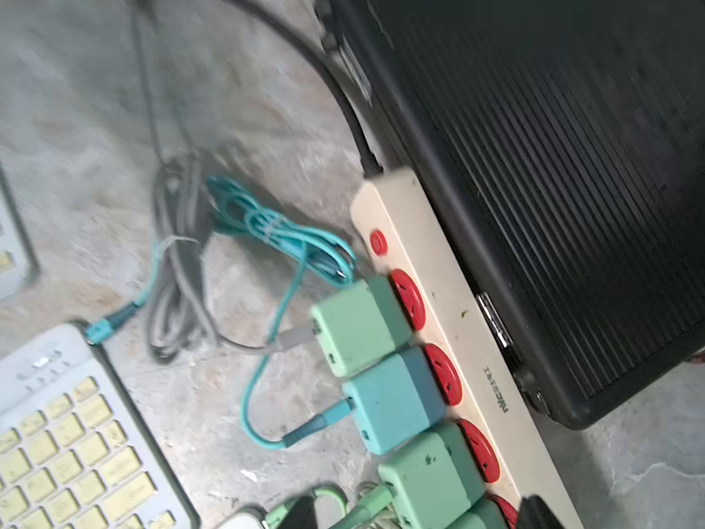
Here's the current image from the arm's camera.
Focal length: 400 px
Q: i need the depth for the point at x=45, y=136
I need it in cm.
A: About 29.6 cm
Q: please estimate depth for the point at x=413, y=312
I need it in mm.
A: About 231 mm
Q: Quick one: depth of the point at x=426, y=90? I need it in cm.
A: About 22.2 cm
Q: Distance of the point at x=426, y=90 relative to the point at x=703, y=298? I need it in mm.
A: About 185 mm
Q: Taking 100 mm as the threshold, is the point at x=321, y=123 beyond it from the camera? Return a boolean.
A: True
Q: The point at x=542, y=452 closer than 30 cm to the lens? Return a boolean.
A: True
